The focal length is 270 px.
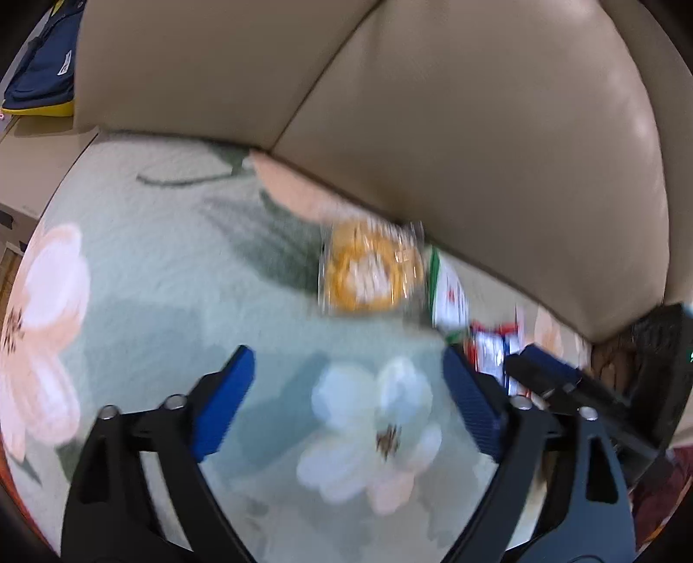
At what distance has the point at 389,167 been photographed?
8.02 inches

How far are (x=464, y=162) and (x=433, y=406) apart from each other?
21.7cm

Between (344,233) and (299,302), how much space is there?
61 millimetres

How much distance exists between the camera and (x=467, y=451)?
0.22 metres

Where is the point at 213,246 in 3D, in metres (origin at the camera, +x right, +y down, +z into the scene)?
(-0.097, -0.025, 0.178)

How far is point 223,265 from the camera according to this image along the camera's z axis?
17.8 centimetres

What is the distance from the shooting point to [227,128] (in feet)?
0.60

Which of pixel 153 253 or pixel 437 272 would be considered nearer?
pixel 153 253

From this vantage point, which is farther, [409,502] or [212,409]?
[409,502]

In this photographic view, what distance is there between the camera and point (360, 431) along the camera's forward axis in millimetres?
184

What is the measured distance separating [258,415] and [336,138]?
210 mm

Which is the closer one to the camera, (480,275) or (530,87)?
(530,87)

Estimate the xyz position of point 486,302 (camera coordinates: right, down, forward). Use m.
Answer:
(0.171, 0.027, 0.295)

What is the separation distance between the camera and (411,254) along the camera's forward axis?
0.22m

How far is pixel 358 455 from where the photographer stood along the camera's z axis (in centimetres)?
17.6

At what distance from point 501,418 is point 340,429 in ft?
0.47

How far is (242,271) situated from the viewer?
0.603 ft
